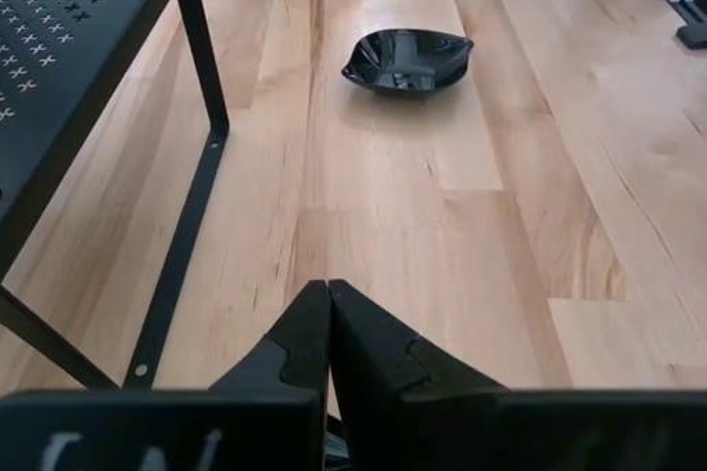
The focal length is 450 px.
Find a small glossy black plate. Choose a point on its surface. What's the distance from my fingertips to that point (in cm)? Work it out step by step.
Where the fingertips would meet: pixel (330, 305), depth ~ 11.0 cm
Small glossy black plate: pixel (406, 61), depth ~ 36.0 cm
Ahead = object depth - fingertip depth = 36.0 - 11.0 = 25.0 cm
Right of the fingertips ~ 8.5 cm
Down from the fingertips ~ -15.2 cm
Total distance = sqrt(ahead**2 + right**2 + down**2) = sqrt(25.0**2 + 8.5**2 + (-15.2)**2) = 30.5 cm
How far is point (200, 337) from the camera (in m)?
0.246
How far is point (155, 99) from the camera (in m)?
0.384
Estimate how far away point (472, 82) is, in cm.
37.0
